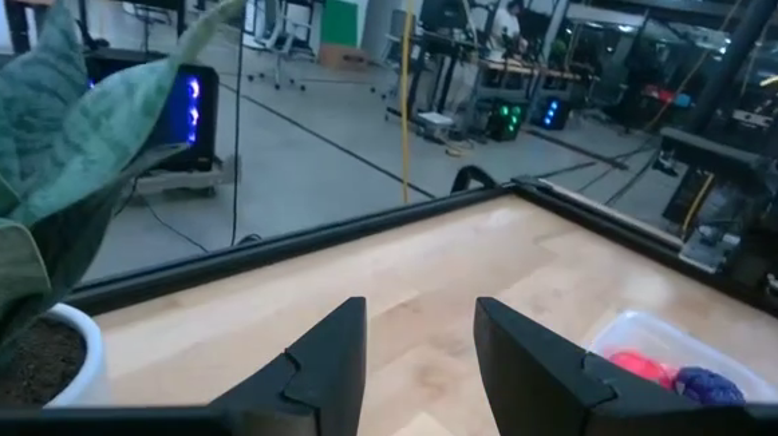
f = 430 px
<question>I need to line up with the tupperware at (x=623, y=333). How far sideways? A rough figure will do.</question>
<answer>Maybe 207 mm to the right.</answer>
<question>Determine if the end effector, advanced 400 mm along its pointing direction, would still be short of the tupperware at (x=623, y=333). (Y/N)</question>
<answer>N</answer>
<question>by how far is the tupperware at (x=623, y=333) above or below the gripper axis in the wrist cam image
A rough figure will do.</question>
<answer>Target offset 156 mm down.</answer>
